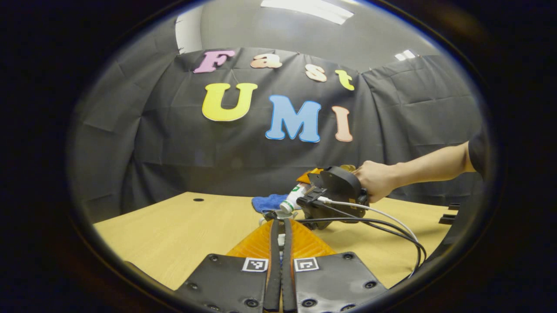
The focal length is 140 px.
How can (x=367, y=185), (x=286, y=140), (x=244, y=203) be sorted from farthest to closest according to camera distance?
(x=286, y=140)
(x=244, y=203)
(x=367, y=185)

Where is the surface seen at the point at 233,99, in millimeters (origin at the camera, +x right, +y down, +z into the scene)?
(-316, -441, 785)

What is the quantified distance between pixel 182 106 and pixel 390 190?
44.47 inches

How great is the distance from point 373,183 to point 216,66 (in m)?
1.22

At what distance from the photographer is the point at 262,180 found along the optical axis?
0.83m

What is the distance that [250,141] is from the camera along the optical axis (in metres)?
0.81

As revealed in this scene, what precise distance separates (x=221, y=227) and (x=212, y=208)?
0.676 ft

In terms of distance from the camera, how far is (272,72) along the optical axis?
0.84 metres

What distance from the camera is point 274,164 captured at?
0.84 m

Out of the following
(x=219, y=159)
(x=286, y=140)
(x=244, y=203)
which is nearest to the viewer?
(x=244, y=203)

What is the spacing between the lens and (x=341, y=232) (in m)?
0.35

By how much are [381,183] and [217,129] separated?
33.15 inches

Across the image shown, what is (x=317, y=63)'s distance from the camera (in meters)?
0.93

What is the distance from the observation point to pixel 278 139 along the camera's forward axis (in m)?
0.85

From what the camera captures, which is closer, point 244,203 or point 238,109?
point 244,203

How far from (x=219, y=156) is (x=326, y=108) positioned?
31.89 inches

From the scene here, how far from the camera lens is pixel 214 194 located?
767 millimetres

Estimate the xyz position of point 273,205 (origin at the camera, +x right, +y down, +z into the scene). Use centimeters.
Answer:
(-3.6, 22.1, 57.1)

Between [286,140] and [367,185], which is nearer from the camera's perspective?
[367,185]

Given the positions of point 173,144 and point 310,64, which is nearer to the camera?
point 173,144

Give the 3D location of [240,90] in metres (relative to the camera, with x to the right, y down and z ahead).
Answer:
(-0.277, -0.523, 0.794)

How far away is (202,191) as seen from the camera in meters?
0.75

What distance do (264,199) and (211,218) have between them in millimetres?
289
